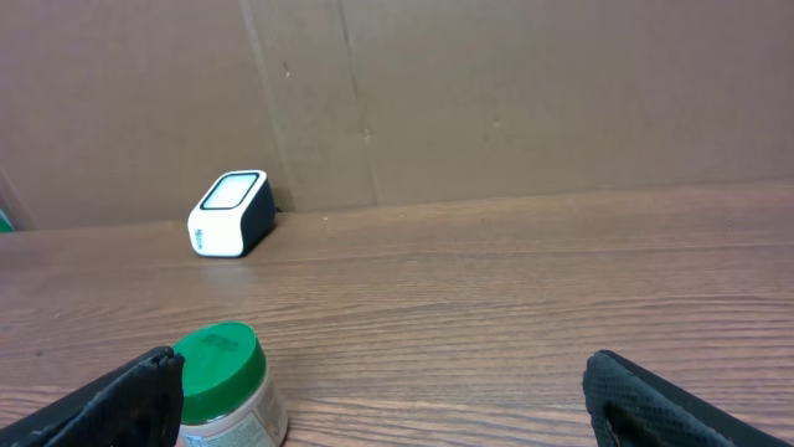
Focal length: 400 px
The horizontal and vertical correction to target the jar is 9.9 cm left and 13.5 cm down.
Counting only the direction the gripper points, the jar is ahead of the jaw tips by 10.2 cm.
